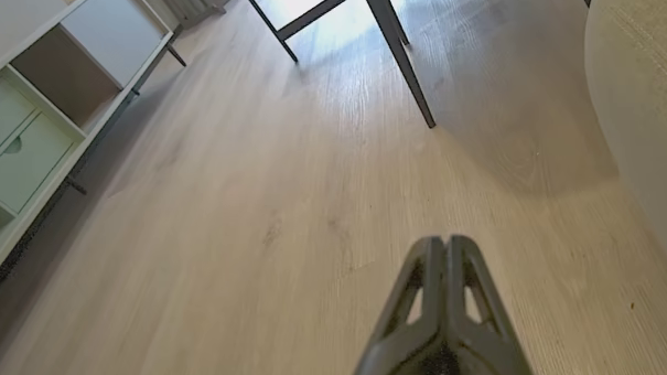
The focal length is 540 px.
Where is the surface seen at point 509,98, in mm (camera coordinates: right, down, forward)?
(334, -169, 987)

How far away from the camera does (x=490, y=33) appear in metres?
1.219

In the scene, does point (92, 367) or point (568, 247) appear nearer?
point (568, 247)

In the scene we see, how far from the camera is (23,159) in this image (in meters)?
1.883

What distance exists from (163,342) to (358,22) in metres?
1.185

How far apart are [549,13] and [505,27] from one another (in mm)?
110

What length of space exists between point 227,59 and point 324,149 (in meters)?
1.381

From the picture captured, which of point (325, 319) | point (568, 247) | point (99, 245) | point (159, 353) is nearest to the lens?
point (568, 247)

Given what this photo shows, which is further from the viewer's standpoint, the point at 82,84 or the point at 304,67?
the point at 82,84

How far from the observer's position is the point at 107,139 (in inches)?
106.28

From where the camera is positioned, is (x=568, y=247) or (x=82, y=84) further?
(x=82, y=84)

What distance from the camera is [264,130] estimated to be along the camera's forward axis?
1.640m

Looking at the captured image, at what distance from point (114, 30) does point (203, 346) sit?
1848 millimetres

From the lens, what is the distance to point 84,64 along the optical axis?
7.549 feet

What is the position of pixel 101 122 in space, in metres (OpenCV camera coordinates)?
(-0.839, -0.243, 2.187)

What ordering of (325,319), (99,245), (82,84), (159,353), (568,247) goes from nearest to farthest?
(568,247) < (325,319) < (159,353) < (99,245) < (82,84)

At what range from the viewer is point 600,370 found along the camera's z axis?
0.538 m

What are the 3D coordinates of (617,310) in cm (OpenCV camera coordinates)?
(31.7, 14.0, 56.8)

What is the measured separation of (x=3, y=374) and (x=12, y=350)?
0.087 metres

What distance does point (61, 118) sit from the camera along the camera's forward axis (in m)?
2.052

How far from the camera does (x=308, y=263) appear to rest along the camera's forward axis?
1.021m

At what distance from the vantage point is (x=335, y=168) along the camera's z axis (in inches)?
47.98

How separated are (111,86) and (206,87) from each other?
1.173 ft
